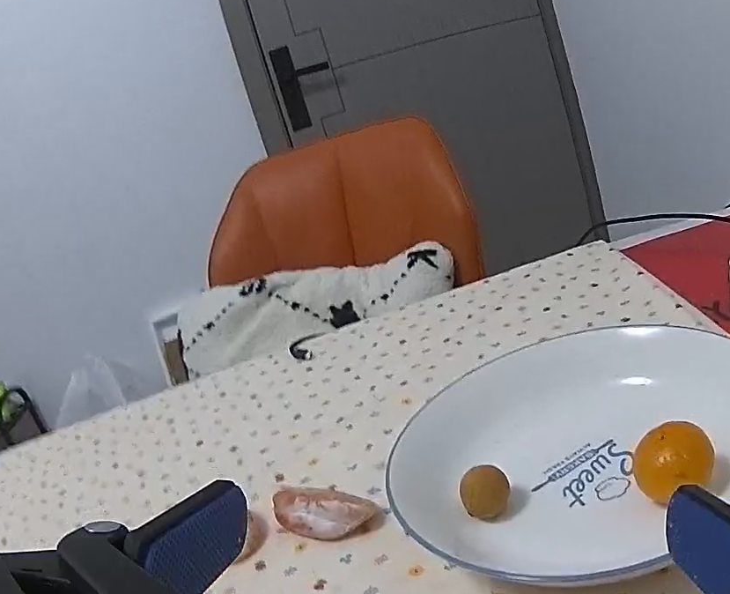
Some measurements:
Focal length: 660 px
Is the white plate at pixel [689, 366] further back in the scene than point [187, 66]?
Answer:
no
Point [58, 312] — depth in m?
Answer:
From the lens, point [58, 312] is about 1.86 m away.
Is it point [16, 136] or point [586, 435] that's farther from the camera?
Answer:
Of point [16, 136] and point [586, 435], the more distant from the viewpoint is point [16, 136].
Where along the depth axis is point [162, 185], counting from the camera in m?
Answer:
The range from the camera to point [162, 185] is 1.79 m.
Given 3 m, is point [196, 105] nearer the camera than that?
Answer:
yes
distance camera point [80, 308]
In m, please.
Answer:
The camera sees point [80, 308] at a depth of 1.86 m.
Distance from the white plate at pixel [689, 366] to point [586, 435] in m?
Answer:
The distance from point [586, 435] to the white plate at pixel [689, 366] is 0.07 m.
What's the as-the-crow-flies distance from point [162, 185] to point [58, 312] in m?
Answer:
The real-world distance between point [162, 185] and point [58, 312] is approximately 0.51 m.
